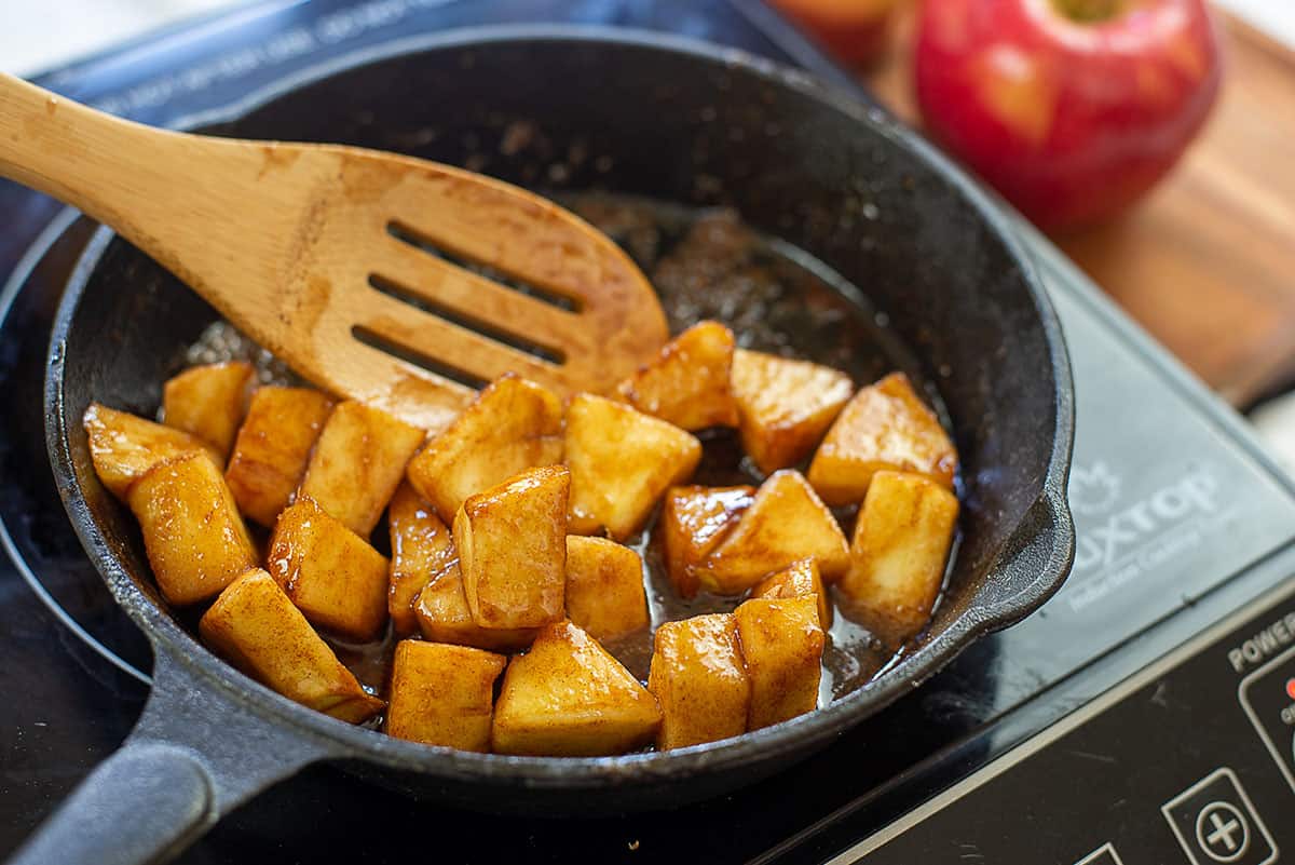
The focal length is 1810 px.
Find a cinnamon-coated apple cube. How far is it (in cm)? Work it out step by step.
Pixel: (283, 649)
Edges: (219, 597), (369, 717)
Size in the image = √((369 − 219)² + (717 − 597)²) = 192 px
True size ≈ 4.7 cm
Distance = focal length × true size / size in the image = 1810 × 4.7 / 192 = 44.3 cm
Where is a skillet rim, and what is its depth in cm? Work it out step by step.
Pixel: (619, 762)
Edges: (76, 522), (1069, 414)
Size in the image = √((1069 − 76)² + (522 − 414)²) = 999 px
True size ≈ 22.9 cm
Distance = focal length × true size / size in the image = 1810 × 22.9 / 999 = 41.5 cm
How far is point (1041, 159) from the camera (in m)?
0.652
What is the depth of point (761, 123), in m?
0.604
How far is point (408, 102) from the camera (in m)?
0.599
